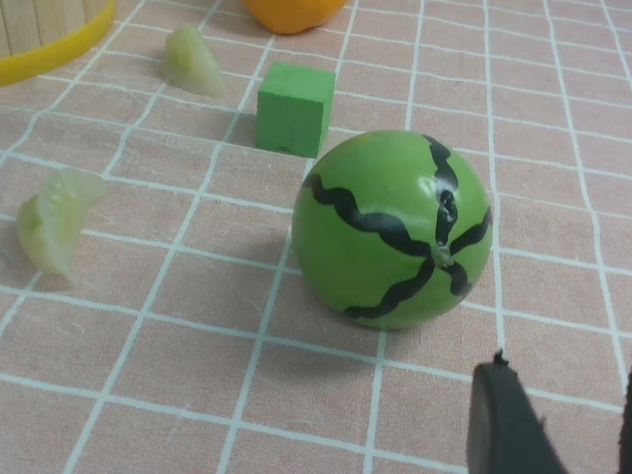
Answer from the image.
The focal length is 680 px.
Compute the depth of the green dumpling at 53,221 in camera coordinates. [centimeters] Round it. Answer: 28 cm.
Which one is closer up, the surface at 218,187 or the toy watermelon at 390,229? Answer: The toy watermelon at 390,229 sits closer.
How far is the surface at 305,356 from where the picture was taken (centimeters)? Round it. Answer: The camera is 26 cm from the surface at 305,356.
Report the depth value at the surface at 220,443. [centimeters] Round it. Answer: That's 23 cm.
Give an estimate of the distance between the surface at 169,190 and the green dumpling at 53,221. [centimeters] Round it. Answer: 7 cm
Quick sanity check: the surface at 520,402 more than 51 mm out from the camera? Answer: Yes
